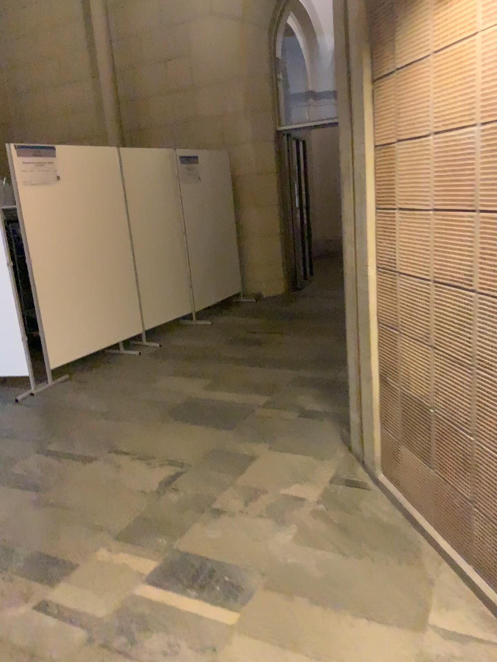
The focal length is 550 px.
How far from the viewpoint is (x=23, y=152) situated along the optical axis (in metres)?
4.19

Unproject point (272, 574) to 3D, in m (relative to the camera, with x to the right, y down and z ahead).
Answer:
(0.09, 0.97, 2.13)

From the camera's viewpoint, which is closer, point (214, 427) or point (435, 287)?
point (435, 287)

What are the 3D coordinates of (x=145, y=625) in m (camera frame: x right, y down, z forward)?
(-0.36, 1.05, 1.92)

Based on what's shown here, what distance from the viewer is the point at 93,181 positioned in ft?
16.3

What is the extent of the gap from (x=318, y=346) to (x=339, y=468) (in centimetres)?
218

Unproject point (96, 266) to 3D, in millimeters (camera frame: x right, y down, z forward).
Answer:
(-1374, -521, 4992)

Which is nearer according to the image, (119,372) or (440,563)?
(440,563)

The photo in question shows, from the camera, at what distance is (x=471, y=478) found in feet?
6.27

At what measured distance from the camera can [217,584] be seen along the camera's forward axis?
2100 millimetres

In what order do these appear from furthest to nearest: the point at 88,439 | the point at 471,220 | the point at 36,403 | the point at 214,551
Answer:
the point at 36,403 > the point at 88,439 > the point at 214,551 > the point at 471,220

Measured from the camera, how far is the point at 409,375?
2266mm

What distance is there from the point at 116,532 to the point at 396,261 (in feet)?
5.62

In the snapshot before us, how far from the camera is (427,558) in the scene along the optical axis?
2127 mm

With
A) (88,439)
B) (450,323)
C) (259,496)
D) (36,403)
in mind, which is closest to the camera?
(450,323)

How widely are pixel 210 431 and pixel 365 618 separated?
173cm

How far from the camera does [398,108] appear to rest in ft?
6.76

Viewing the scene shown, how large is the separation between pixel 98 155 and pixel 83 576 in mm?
3827

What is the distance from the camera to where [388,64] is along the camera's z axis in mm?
2105

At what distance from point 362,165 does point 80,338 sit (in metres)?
3.20

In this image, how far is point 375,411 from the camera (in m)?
2.64

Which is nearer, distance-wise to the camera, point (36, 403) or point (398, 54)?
point (398, 54)

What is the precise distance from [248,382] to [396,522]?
2.03 metres
